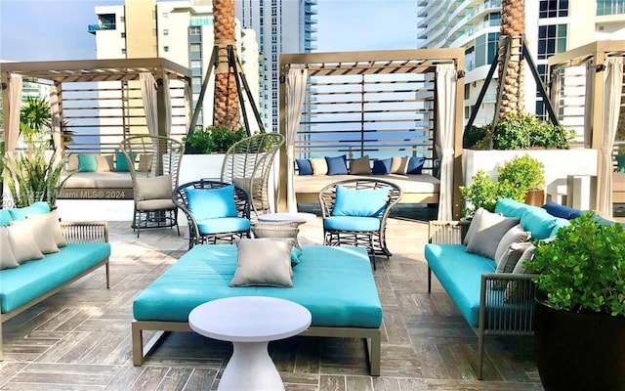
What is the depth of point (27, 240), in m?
3.70
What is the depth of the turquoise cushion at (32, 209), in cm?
414.8
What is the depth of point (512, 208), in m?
4.19
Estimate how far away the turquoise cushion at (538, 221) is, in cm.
345.7
